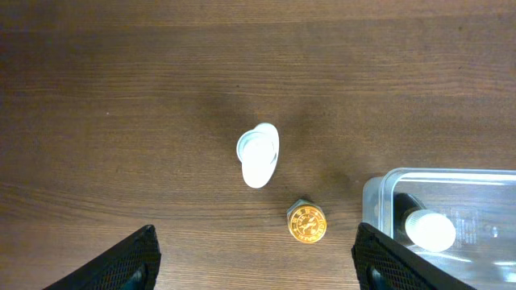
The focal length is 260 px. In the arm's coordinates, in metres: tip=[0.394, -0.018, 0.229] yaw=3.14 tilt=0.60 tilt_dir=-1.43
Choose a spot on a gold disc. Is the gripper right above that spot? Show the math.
Gold disc: pixel (307, 220)
Going straight down, the gripper lands at: (275, 197)
Gap right in the image ≈ 0.035 m
Gap up in the image ≈ -0.020 m
Image right, in the arm's axes = (cos(yaw), sin(yaw)) = (cos(3.14), sin(3.14)) = (-1.000, 0.002)
Image up, in the arm's axes = (-sin(yaw), cos(yaw)) = (-0.002, -1.000)
Move = gap right × image right + gap up × image up = 0.035 × (-1.000, 0.002) + (-0.020) × (-0.002, -1.000) = (-0.035, 0.020) m
Target = tip + move = (0.394, -0.018) + (-0.035, 0.020) = (0.359, 0.002) m
Length of the move = √((-0.035)² + 0.020²) = 0.040 m
Lined up (within 0.02 m)? 0.040 ≥ 0.02, so no
